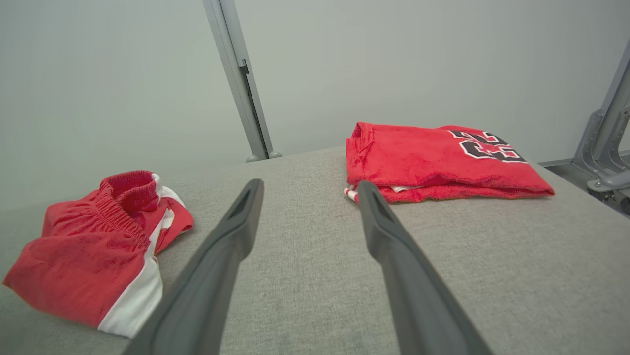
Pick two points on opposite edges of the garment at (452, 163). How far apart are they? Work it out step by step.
Physical size ≈ 20.4 cm
Opposite edges: (347, 162), (529, 164)
Apparent size = sqrt((529 - 347)^2 + (164 - 162)^2) = 182 px
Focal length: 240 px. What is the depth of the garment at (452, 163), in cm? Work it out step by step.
Distance = focal length * physical size / apparent size = 240 * 20.4 / 182 = 26.9 cm
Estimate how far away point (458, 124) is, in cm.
68.7
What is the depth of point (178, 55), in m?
0.570
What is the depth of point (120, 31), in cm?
53.6
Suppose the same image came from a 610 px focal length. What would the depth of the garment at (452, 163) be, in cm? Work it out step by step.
Distance = focal length * physical size / apparent size = 610 * 20.4 / 182 = 68.4 cm
